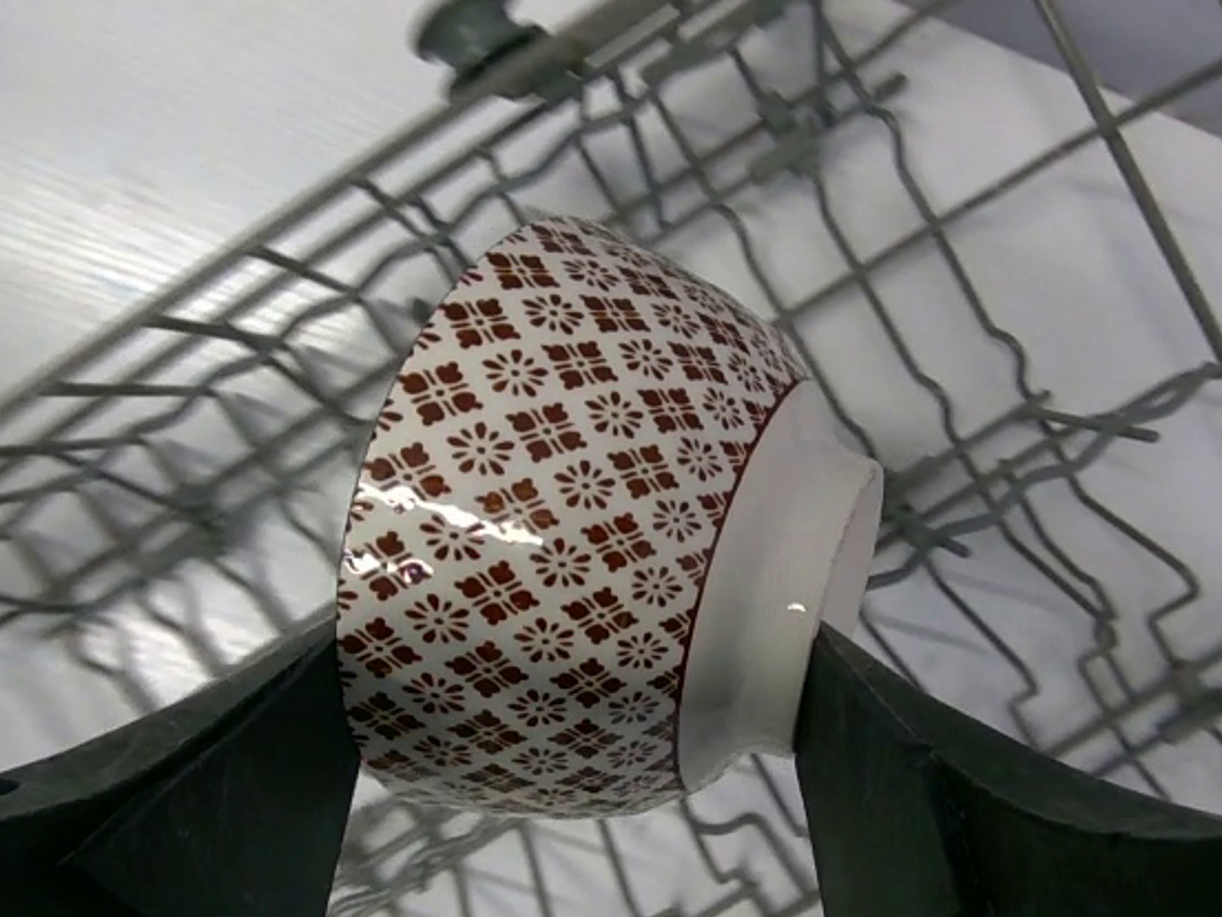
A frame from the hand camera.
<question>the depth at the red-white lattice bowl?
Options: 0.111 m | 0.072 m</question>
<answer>0.111 m</answer>
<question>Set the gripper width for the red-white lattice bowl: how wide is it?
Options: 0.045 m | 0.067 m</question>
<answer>0.067 m</answer>
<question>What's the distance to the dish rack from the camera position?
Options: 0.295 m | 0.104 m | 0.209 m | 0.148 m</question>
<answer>0.295 m</answer>
